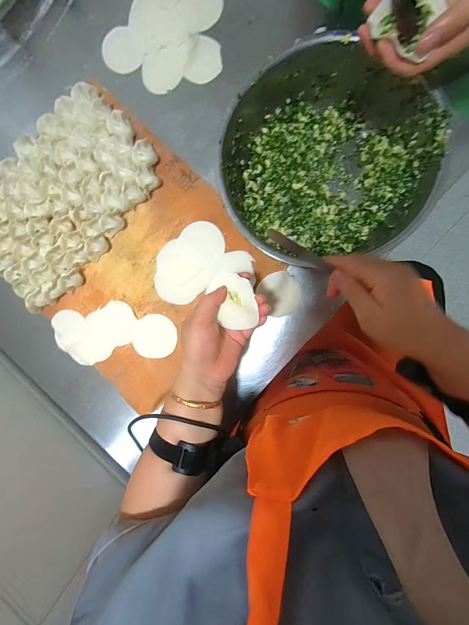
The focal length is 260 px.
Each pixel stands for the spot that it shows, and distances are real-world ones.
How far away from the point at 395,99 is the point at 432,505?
18.07 inches

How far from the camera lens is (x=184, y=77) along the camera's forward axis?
0.436 m

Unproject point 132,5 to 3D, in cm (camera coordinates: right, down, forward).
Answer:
(-16.8, -50.8, 43.6)

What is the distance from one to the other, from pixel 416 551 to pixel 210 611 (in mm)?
127

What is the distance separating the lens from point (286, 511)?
19.3cm

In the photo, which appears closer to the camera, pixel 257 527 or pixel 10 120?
pixel 257 527

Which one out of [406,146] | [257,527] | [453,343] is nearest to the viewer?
[257,527]

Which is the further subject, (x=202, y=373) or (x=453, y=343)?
(x=202, y=373)

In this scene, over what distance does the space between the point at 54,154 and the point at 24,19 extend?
27.4 cm

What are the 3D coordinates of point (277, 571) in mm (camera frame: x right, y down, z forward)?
(27, 161, 164)

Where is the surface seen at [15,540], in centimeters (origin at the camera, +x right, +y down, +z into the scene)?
(-43.3, 45.3, 52.3)

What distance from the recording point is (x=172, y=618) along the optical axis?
6.37 inches

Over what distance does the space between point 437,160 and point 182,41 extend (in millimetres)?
434

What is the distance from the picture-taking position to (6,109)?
47.3 centimetres

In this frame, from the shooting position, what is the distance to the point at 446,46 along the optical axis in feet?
0.797

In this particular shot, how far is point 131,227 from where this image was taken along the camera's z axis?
0.450 metres

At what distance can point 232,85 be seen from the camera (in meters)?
0.428

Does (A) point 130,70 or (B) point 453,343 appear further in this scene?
(A) point 130,70

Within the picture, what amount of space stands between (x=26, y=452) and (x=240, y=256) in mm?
625

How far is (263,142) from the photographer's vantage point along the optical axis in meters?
0.406

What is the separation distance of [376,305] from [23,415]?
72.7 cm

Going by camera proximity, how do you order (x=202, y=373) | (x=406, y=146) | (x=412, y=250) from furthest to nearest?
(x=412, y=250) > (x=406, y=146) > (x=202, y=373)

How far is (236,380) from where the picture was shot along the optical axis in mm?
441
